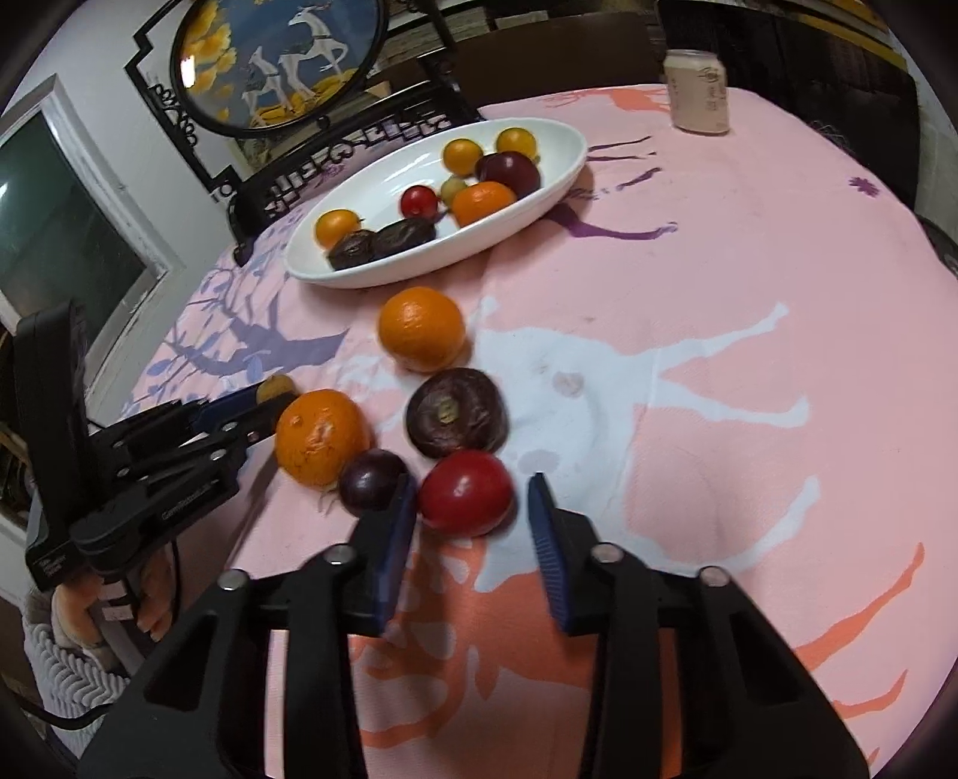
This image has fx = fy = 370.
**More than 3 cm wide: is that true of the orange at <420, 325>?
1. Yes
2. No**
1

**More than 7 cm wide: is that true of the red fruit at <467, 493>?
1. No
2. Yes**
1

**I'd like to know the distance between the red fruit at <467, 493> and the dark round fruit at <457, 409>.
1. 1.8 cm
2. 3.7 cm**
2

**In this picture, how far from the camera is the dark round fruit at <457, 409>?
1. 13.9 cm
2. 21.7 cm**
1

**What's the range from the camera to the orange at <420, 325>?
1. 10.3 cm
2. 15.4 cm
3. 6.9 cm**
2

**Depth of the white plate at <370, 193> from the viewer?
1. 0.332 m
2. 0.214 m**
1

